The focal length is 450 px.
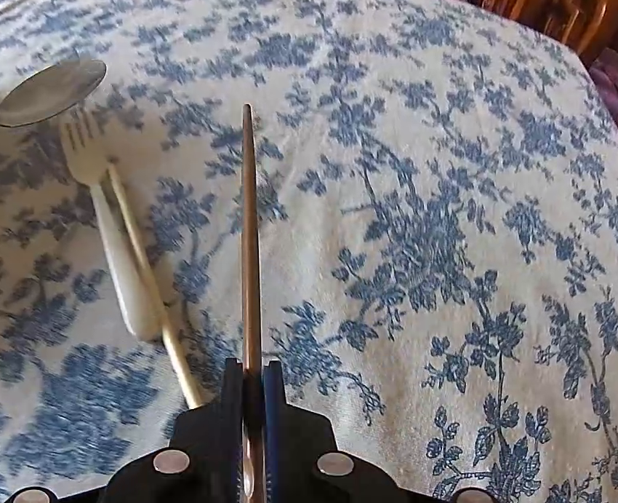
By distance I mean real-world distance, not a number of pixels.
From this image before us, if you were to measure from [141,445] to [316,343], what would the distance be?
8.8 centimetres

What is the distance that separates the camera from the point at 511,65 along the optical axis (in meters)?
0.42

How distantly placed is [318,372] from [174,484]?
12.5cm

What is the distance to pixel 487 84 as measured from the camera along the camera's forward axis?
0.38 m

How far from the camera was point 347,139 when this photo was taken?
287 mm

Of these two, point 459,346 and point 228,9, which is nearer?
point 459,346

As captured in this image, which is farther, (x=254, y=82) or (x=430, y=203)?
(x=254, y=82)

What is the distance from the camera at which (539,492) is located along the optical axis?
0.551 feet

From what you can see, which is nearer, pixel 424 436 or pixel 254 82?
pixel 424 436

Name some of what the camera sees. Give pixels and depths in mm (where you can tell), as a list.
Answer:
- blue-flowered cloth (437, 211): 262 mm
- brown chopstick (249, 226)
- pale chopstick (150, 280): 202 mm

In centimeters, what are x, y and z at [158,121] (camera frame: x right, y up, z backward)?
(-9.6, 8.5, -27.2)

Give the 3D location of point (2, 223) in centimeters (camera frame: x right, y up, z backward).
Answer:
(-16.9, 1.7, -20.7)

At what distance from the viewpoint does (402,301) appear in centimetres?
21.9

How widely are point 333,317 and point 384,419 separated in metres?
0.05

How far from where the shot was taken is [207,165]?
25.4 centimetres

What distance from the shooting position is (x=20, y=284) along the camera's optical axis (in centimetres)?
18.8

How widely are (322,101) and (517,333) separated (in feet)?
0.66

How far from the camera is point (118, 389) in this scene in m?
0.17
